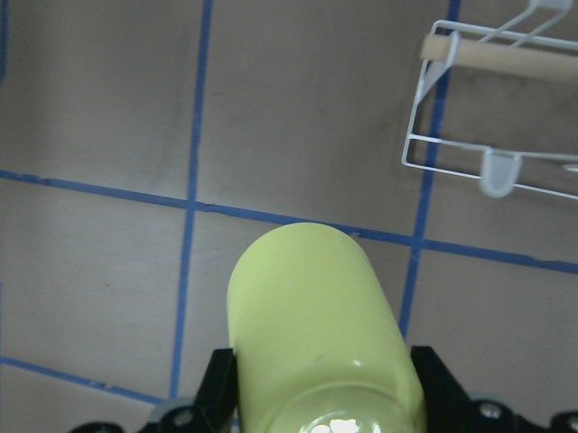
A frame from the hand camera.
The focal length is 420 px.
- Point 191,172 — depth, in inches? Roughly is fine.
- 18 in
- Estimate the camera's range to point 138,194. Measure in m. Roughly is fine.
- 0.46 m
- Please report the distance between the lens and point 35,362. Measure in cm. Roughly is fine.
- 52 cm
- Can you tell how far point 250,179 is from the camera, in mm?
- 436 mm
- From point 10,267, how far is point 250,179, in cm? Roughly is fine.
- 33 cm
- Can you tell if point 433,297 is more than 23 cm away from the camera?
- yes
